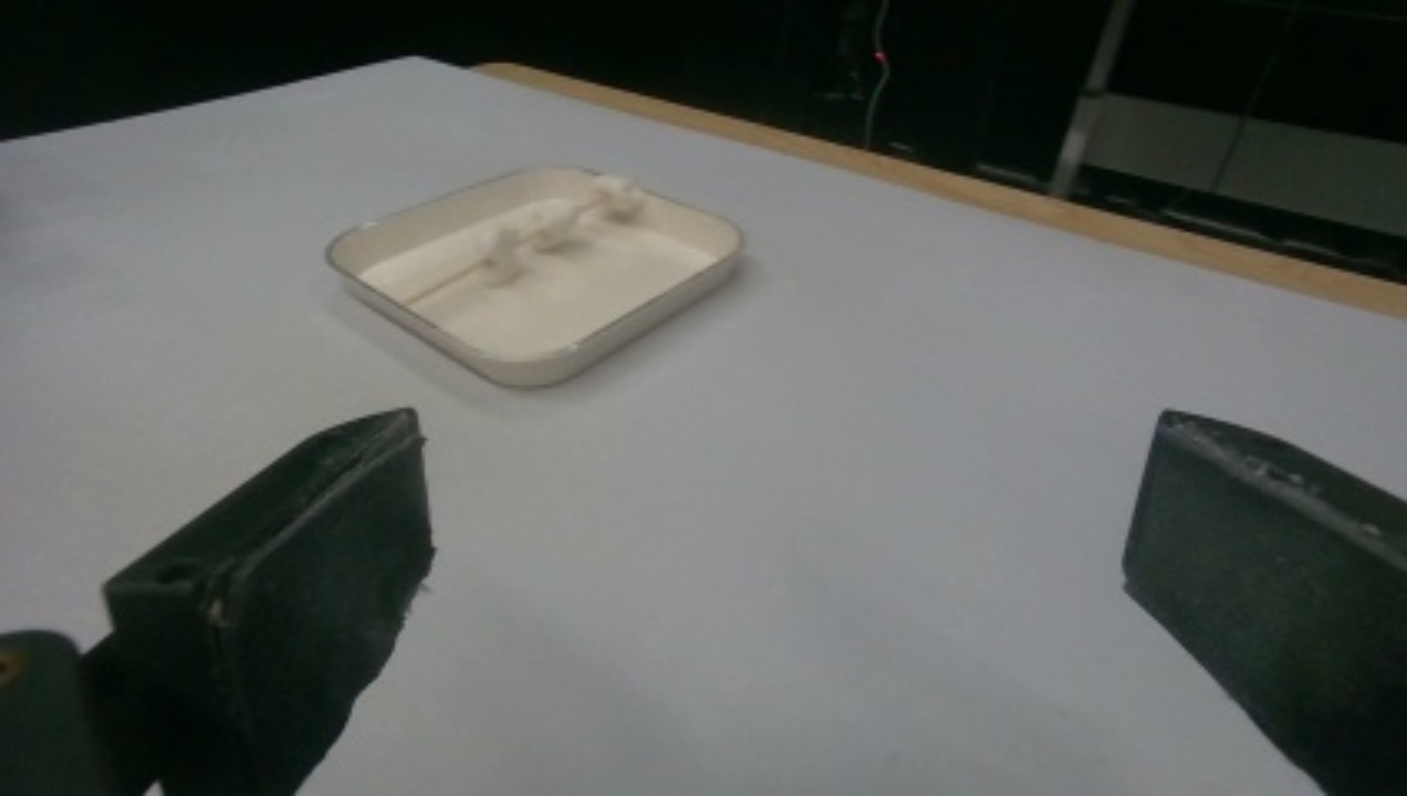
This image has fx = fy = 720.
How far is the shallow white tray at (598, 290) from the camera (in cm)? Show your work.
Actual span: about 15.6 cm
Opposite edges: (398, 323), (713, 218)
Span in pixels = sqrt((713 - 398)^2 + (323 - 218)^2) = 332 px
Depth = focal length * actual span / span in pixels = 720 * 15.6 / 332 = 33.8 cm
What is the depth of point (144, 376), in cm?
27.6
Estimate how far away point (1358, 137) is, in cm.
134.5
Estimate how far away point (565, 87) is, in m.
0.651
